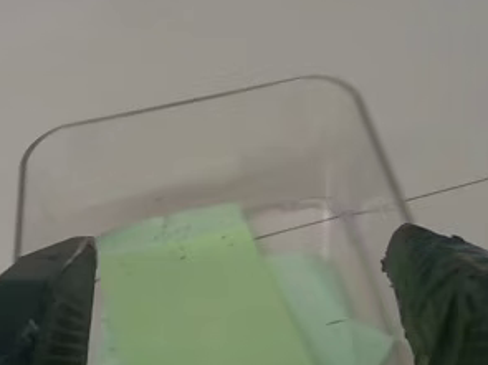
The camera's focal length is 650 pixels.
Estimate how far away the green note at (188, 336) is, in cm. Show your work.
Physical span ≈ 5.5 cm
Endpoints: (121, 362), (283, 301)
Span in the image = √((283 − 121)² + (362 − 301)²) = 173 px
Depth = focal length × physical span / span in the image = 650 × 5.5 / 173 = 20.7 cm
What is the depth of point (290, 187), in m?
0.247
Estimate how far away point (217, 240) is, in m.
0.231
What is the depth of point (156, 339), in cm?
20.6
